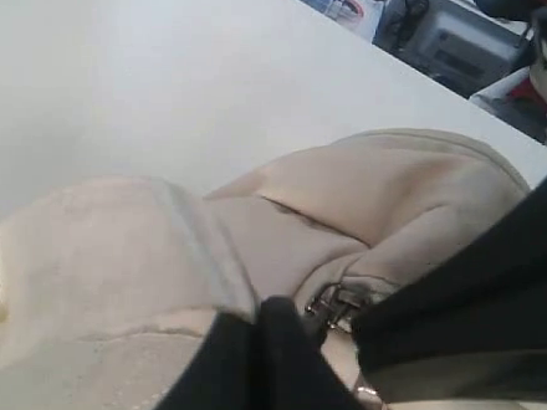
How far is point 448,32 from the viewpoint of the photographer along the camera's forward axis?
60.43 inches

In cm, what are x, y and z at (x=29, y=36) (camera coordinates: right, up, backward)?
(-18.8, 13.0, -46.2)

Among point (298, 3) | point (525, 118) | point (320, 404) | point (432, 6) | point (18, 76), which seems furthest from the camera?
point (432, 6)

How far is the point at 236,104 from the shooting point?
48.2 cm

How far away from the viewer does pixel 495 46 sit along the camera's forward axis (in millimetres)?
1525

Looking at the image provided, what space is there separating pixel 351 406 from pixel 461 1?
1.620 meters

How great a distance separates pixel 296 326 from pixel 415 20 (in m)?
1.578

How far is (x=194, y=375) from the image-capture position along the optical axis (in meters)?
0.087

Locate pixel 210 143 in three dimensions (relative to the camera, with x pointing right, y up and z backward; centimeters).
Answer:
(-4.6, 4.5, -44.6)

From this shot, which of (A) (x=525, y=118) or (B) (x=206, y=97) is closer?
(B) (x=206, y=97)

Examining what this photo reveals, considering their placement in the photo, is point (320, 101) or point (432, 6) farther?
point (432, 6)

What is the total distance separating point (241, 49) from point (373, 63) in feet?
0.425

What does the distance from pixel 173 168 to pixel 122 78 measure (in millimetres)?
94

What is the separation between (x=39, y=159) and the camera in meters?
0.392

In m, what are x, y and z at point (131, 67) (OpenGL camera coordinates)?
(-0.112, 0.108, -0.473)

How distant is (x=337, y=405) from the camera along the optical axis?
80 mm

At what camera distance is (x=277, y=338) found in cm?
9.7

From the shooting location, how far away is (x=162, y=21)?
0.521 metres

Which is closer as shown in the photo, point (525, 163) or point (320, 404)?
point (320, 404)

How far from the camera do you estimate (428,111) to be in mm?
551

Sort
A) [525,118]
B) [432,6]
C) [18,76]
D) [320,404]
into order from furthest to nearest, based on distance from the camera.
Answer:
[432,6] → [525,118] → [18,76] → [320,404]

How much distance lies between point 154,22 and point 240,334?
0.465 metres

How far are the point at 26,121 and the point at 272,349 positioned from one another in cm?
36.6
